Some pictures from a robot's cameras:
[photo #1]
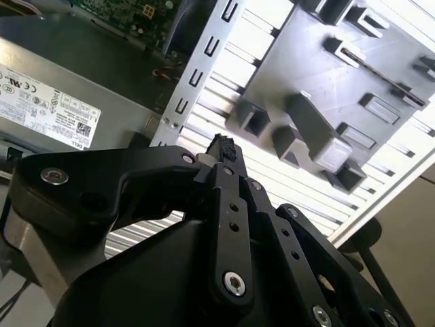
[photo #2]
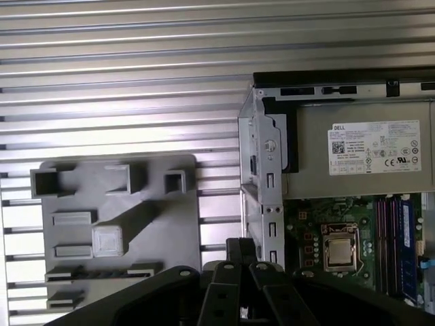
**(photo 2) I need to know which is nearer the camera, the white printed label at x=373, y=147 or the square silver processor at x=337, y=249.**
the white printed label

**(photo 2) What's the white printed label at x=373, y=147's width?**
1.7 in

